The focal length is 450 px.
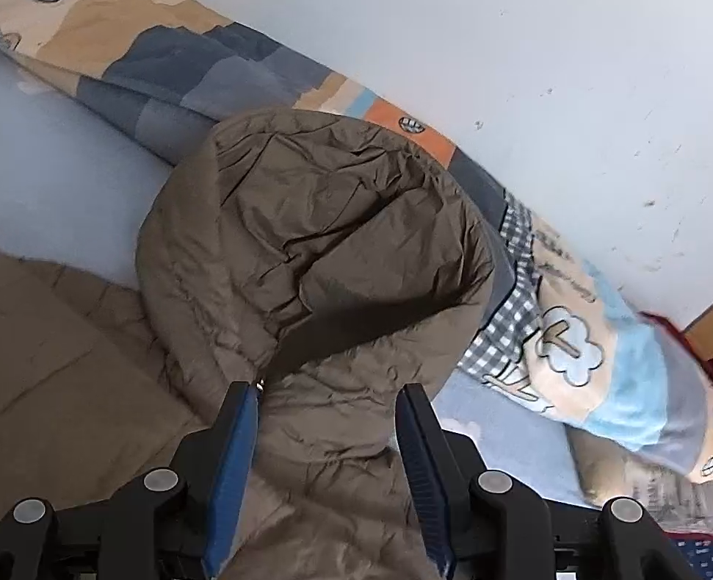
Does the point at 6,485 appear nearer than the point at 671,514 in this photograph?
Yes

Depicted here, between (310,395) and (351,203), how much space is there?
0.162 metres

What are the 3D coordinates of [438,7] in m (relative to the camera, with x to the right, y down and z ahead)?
(0.167, -0.536, 0.728)

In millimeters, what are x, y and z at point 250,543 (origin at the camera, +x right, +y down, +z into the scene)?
(-58, 144, 220)

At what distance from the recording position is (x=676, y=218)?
2.815 ft

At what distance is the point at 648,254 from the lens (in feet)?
3.026

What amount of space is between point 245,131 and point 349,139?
8.1 cm

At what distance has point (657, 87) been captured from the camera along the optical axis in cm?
71.5

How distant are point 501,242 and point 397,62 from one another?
0.456 m

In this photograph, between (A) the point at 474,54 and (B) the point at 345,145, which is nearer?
(B) the point at 345,145

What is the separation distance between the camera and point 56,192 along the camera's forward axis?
359 millimetres

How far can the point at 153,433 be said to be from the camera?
0.721 feet

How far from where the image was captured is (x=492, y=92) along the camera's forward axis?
803 millimetres

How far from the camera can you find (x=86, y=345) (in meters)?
0.225

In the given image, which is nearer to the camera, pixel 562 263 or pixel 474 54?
pixel 562 263

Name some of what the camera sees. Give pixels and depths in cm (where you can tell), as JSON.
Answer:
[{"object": "hood", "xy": [318, 226], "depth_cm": 39.4}, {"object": "dark blue starred pillow", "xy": [707, 572]}]

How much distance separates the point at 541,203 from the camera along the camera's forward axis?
911mm

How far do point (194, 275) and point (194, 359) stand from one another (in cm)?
6.5
